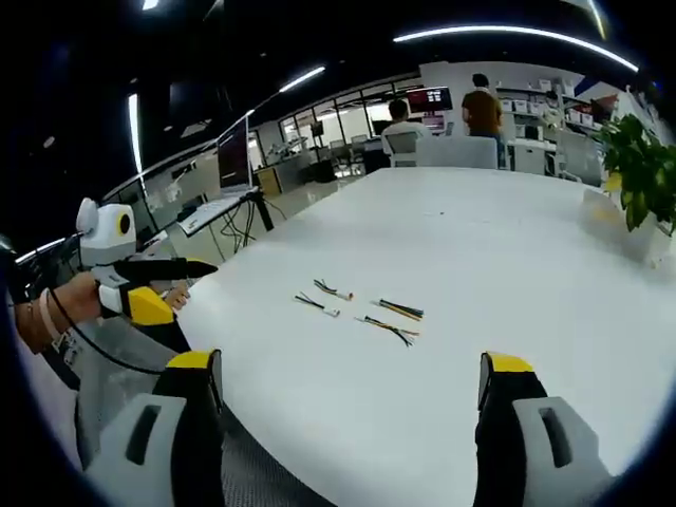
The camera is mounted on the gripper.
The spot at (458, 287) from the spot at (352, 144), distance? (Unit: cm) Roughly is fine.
540
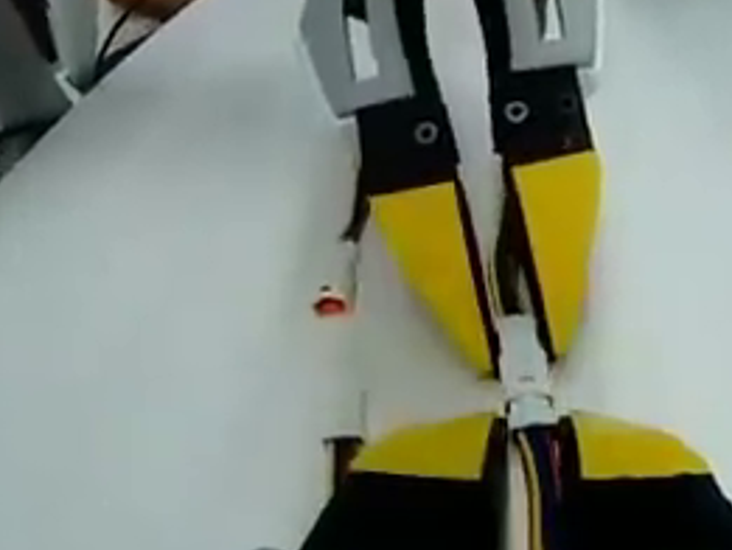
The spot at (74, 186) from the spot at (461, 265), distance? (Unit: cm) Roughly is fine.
20
